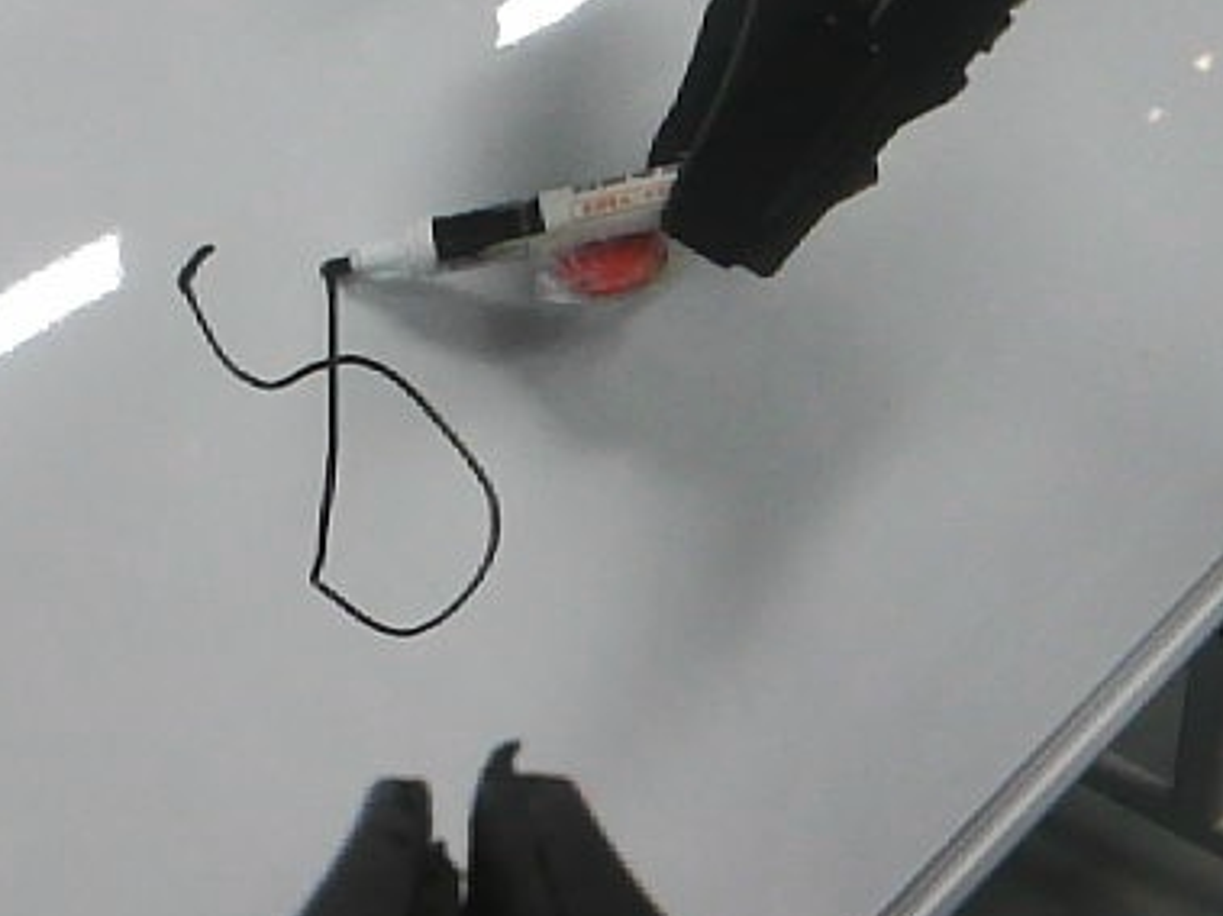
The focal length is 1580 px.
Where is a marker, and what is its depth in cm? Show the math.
Pixel: (582, 214)
Endpoints: (326, 265), (671, 196)
Span in the image = sqrt((671 - 326)^2 + (265 - 196)^2) = 352 px
Actual span ≈ 9.1 cm
Depth = focal length * actual span / span in the image = 1580 * 9.1 / 352 = 40.8 cm
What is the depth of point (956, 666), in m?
0.50
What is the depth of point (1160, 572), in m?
0.55
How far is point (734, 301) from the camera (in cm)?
46.8
